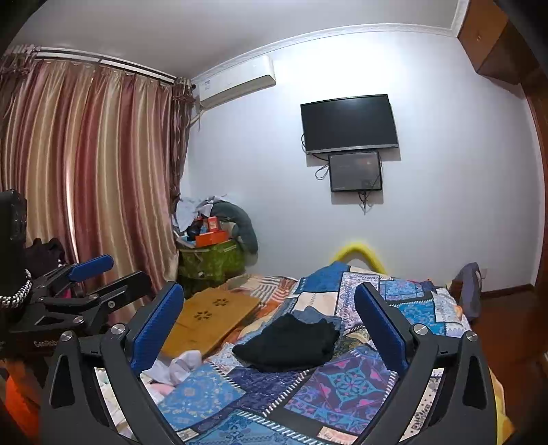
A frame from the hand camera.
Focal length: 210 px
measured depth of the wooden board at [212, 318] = 32 in.
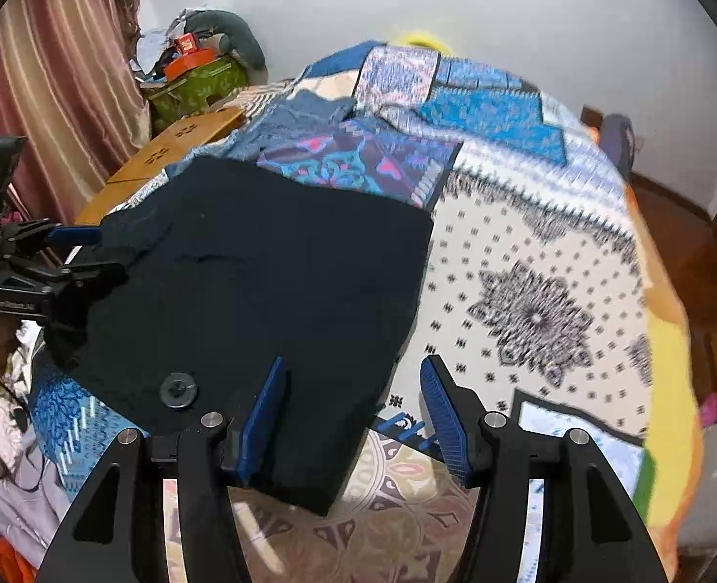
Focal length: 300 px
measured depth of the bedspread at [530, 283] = 8 in.
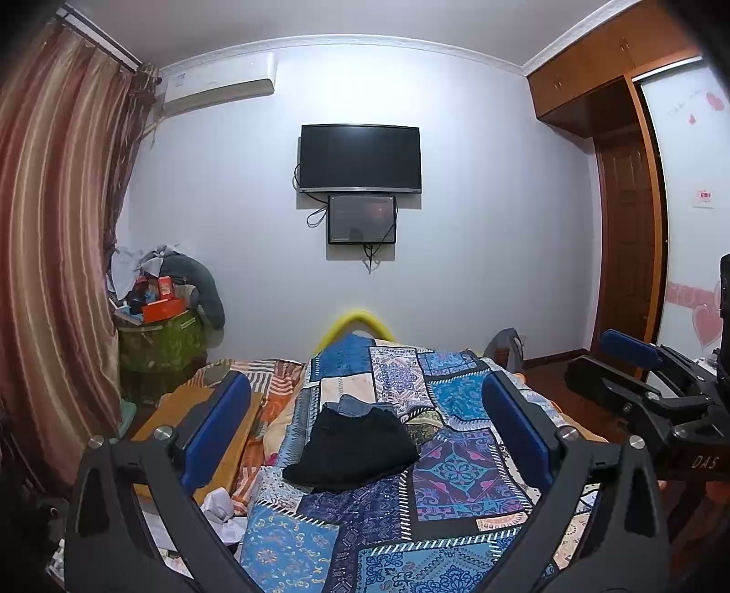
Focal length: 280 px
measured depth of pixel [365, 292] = 68 in.
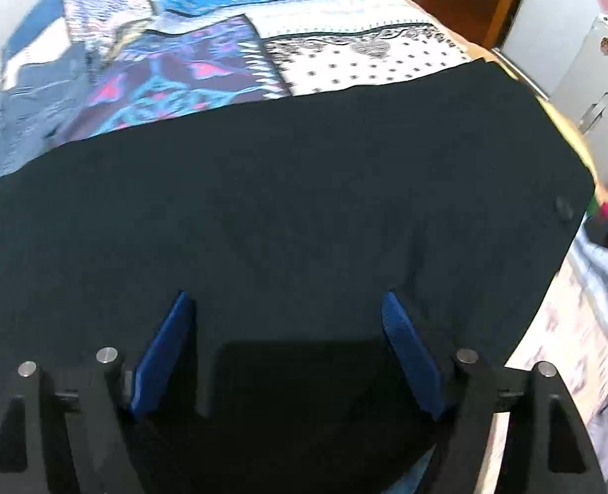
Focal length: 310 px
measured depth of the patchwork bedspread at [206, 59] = 9 in.
